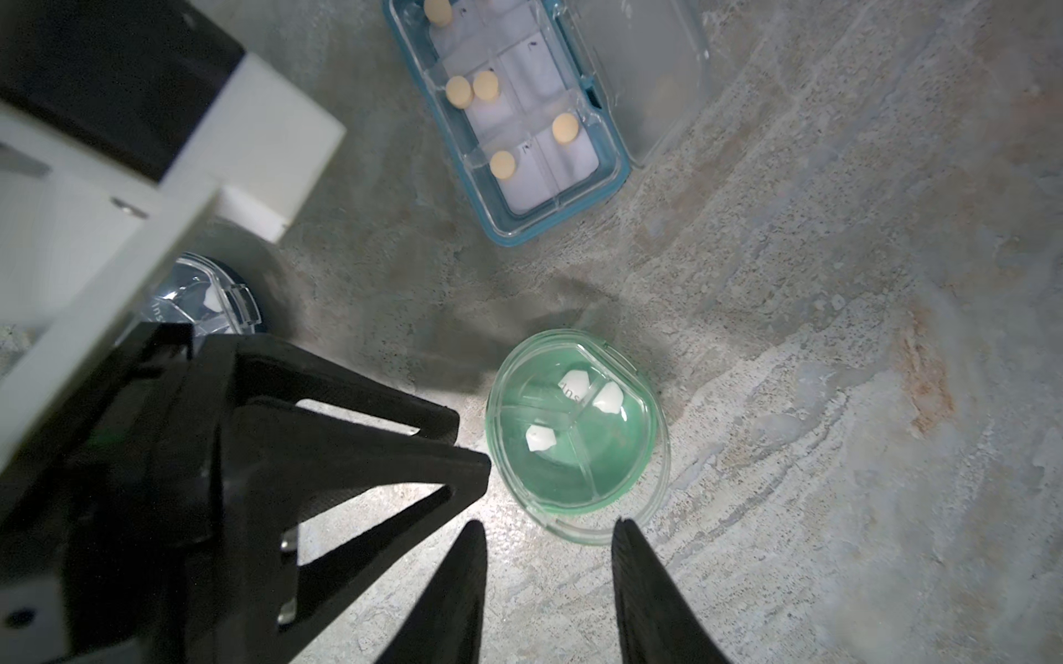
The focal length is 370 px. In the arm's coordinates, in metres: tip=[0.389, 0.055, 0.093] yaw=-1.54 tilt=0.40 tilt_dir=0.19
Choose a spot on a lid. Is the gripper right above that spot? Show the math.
Lid: pixel (577, 432)
Going straight down, the gripper lands at: (553, 432)
Error right in the picture ≈ 0.011 m
Error up in the picture ≈ 0.001 m
Picture right, in the arm's axes = (cos(yaw), sin(yaw)) = (cos(-1.54), sin(-1.54)) = (0.031, -1.000)
Picture up, in the arm's axes = (-sin(yaw), cos(yaw)) = (1.000, 0.031)
Move = error right * picture right + error up * picture up = 0.011 * (0.031, -1.000) + 0.001 * (1.000, 0.031) = (0.001, -0.011) m
New position = tip + move = (0.389, 0.055) + (0.001, -0.011) = (0.390, 0.044) m
Length of the move = sqrt(0.001^2 + (-0.011)^2) = 0.011 m
Lined up (within 0.02 m)? 0.011 < 0.02, so yes
